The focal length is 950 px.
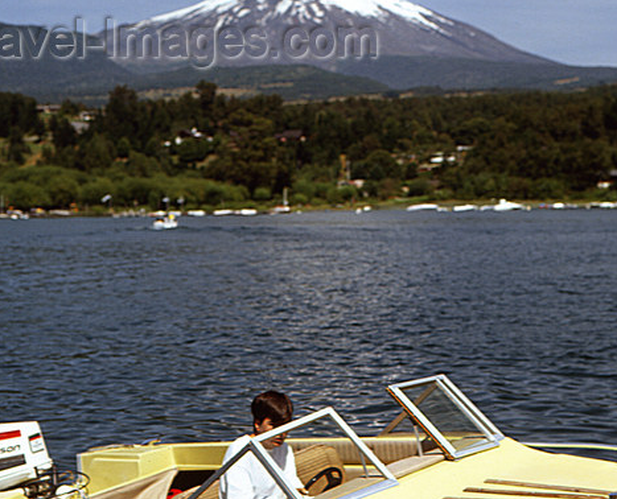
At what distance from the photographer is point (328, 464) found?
9.07 metres

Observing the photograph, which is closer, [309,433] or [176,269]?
[309,433]

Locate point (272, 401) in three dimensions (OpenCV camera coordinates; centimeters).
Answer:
(-31, 135, 835)

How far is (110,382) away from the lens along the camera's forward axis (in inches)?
775

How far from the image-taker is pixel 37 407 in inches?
684

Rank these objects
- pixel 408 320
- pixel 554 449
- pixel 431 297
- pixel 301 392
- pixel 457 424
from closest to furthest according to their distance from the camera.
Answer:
pixel 457 424, pixel 554 449, pixel 301 392, pixel 408 320, pixel 431 297

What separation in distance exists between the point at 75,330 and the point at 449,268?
28.0 metres

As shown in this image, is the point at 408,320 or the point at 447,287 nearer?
the point at 408,320

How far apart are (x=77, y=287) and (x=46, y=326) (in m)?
14.1

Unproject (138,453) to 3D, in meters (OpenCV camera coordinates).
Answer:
(-1.78, 2.13, 9.88)

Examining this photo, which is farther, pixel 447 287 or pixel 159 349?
pixel 447 287

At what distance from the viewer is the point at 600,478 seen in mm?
8501

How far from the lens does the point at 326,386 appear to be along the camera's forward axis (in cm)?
1875

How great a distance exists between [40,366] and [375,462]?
15.2 metres

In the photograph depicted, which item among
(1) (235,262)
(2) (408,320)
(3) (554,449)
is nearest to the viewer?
(3) (554,449)

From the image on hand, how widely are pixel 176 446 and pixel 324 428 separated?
1.77m

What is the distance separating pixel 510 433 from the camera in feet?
47.6

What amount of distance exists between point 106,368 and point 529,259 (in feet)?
137

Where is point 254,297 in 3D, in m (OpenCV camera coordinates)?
(-2.17, 1.94, 38.03)

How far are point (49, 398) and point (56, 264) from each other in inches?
1727

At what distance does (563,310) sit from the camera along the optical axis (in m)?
31.0

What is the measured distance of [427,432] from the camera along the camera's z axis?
30.5ft

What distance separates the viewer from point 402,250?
72.0 meters
